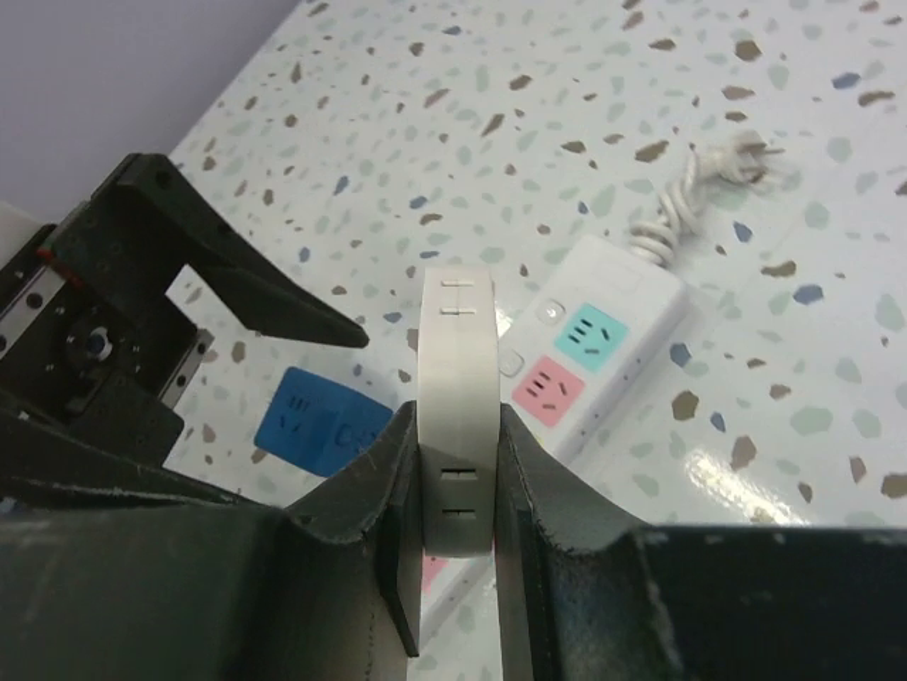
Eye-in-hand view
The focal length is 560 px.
Input: The white plug seen at [458, 403] is how far from the camera?
Output: 10.9 centimeters
Input: Give me the width of the white plug seen at [458, 403], please.
Output: 1.6 centimeters
Input: What's the physical length of the white plug seen at [458, 403]?
Output: 6.7 centimeters
